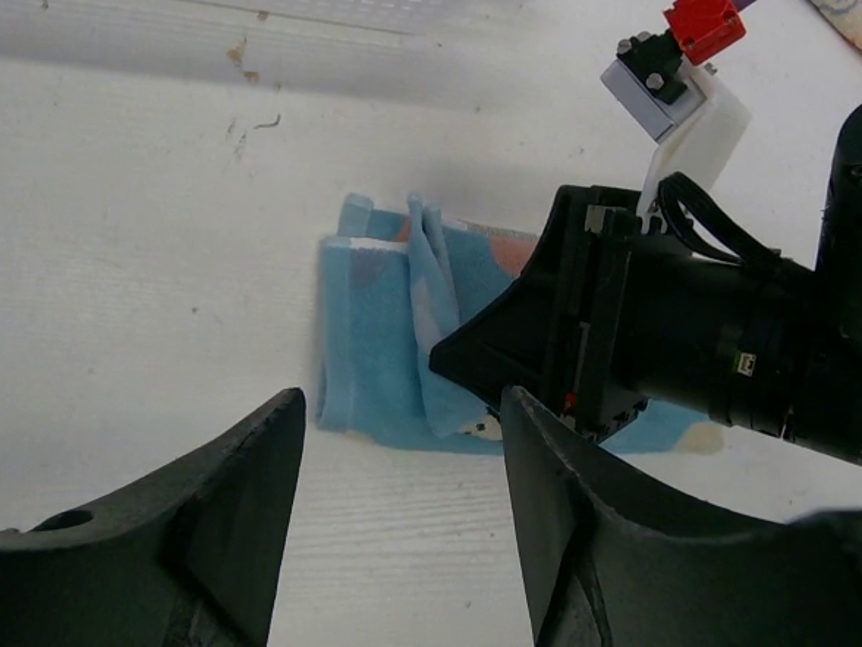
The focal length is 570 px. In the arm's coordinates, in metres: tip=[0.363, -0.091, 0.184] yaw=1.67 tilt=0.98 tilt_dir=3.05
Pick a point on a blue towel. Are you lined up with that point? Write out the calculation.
Blue towel: at (405, 276)
Spot straight below the gripper: (327, 378)
Gap right in the image ≈ 0.041 m
Gap up in the image ≈ 0.057 m
Image right, in the arm's axes = (cos(yaw), sin(yaw)) = (cos(1.67), sin(1.67)) = (-0.099, 0.995)
Image up, in the arm's axes = (-sin(yaw), cos(yaw)) = (-0.995, -0.099)
Move = gap right × image right + gap up × image up = 0.041 × (-0.099, 0.995) + 0.057 × (-0.995, -0.099) = (-0.061, 0.035) m
Target = tip + move = (0.363, -0.091) + (-0.061, 0.035) = (0.302, -0.056) m
Length of the move = √((-0.061)² + 0.035²) = 0.070 m
Lined up (within 0.02 m)? 0.070 ≥ 0.02, so no
